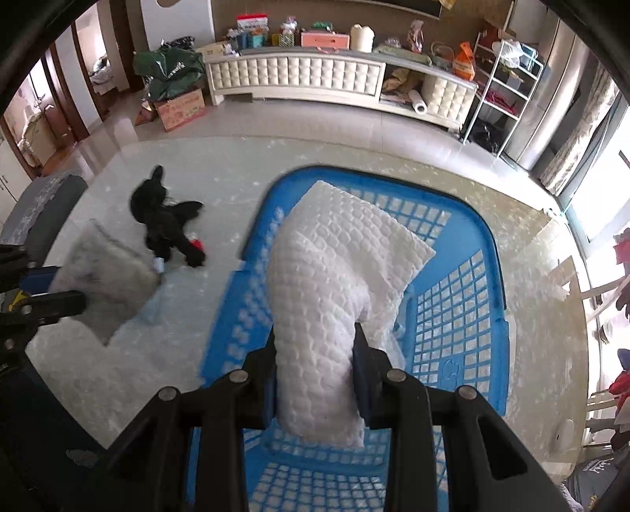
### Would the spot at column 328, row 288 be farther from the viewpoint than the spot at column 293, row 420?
Yes.

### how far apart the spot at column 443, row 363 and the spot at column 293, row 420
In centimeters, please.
About 14.0 centimetres.

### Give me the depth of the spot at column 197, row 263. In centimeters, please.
The spot at column 197, row 263 sits about 28.1 centimetres away.

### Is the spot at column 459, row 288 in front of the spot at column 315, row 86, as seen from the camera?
Yes.

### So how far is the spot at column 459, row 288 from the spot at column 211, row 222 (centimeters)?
Looks like 31.8 centimetres.

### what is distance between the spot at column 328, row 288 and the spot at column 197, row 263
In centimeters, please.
Around 23.6 centimetres, point to point.

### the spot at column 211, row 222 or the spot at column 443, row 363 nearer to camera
Going with the spot at column 443, row 363.

